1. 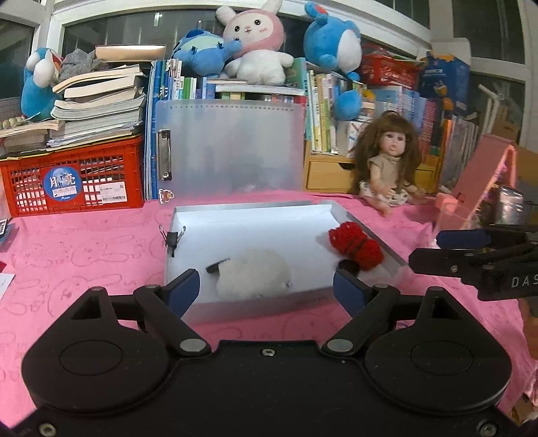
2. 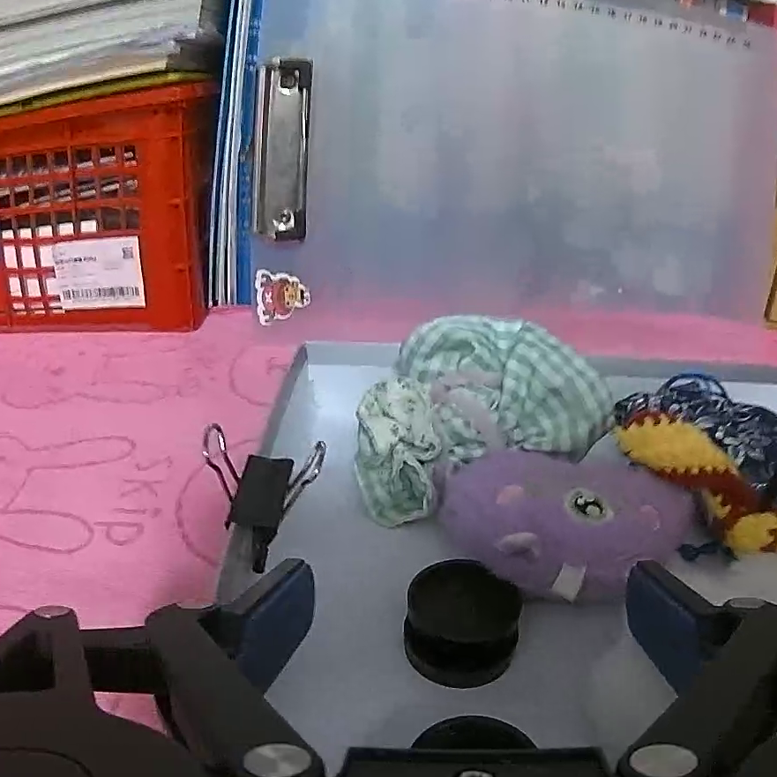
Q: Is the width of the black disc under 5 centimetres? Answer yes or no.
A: Yes
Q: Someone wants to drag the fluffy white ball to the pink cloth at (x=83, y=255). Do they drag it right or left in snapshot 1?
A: left
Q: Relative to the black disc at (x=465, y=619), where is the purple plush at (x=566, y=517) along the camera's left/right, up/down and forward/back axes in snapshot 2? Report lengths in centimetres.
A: right 2.9, up 2.7, forward 0.9
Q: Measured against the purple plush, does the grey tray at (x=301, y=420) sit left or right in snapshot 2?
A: left
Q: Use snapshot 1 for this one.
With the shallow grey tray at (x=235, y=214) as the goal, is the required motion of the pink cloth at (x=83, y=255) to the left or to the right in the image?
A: right
